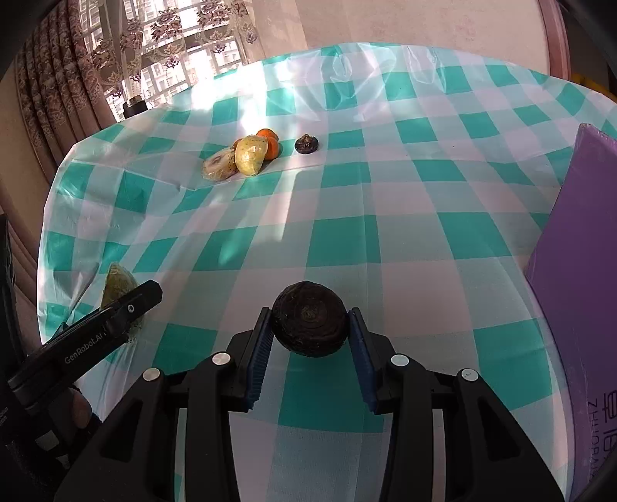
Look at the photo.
Query: How far would I have to move to get from the spot at pixel (275, 408) to the spot at pixel (493, 319) in a straight line in centimetres? Return JSON.
Result: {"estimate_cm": 14.1}
Query: Tell me whether the spot at pixel (378, 445) is closer to the camera than the spot at pixel (477, 130). Return JSON.
Result: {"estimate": true}
Query: Give me the range from the camera to the spot at pixel (493, 319). (Unit: centimetres) Return JSON.
Result: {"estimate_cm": 11.3}
Query: What distance is the spot at pixel (449, 115) from the camera at in centimetres? Return JSON.
Result: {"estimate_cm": 28.4}
Query: Okay, how far behind the spot at pixel (275, 408) does the spot at pixel (464, 283) sit in centimetres? Return JSON.
Result: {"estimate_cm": 2.5}
